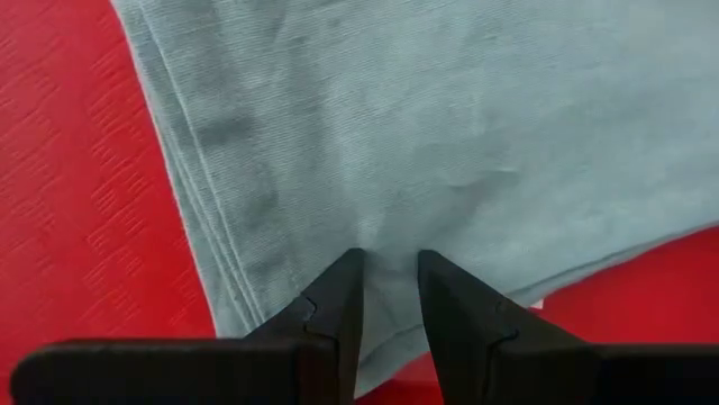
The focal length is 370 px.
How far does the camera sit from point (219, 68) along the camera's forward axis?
95mm

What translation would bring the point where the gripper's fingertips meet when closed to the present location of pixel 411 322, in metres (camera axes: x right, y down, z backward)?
(0.005, 0.017, -0.002)

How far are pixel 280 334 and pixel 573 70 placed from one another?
0.360 feet

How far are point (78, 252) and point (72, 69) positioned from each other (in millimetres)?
49

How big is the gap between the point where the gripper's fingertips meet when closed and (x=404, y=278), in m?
0.004

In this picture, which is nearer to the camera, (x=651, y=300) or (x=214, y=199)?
(x=214, y=199)

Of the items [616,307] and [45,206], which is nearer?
[45,206]

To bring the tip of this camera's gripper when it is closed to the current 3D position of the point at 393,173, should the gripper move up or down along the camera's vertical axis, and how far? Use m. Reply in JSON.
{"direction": "up", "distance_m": 0.028}

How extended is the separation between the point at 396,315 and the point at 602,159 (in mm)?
80

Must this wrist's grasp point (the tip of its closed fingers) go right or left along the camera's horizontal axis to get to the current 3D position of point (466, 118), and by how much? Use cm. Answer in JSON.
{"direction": "right", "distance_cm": 2.1}

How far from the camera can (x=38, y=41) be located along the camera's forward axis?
0.305 ft

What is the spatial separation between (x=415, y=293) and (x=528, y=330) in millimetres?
52

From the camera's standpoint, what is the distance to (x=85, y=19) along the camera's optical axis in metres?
0.094

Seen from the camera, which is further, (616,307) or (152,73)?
(616,307)

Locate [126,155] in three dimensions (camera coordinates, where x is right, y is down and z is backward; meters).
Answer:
(-0.064, -0.013, -0.098)

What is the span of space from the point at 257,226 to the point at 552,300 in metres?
0.096

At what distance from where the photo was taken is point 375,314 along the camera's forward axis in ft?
0.361

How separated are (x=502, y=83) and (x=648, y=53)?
0.154ft

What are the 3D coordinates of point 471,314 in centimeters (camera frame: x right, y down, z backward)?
(2.0, 2.0, -6.7)

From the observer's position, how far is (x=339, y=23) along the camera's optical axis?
0.099 m

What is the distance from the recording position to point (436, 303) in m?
0.086

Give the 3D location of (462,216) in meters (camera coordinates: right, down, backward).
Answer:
(0.030, 0.003, -0.110)

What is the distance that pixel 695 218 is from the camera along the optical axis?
4.57 inches

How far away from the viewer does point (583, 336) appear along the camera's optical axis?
0.398 ft

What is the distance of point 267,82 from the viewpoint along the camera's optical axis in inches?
3.87
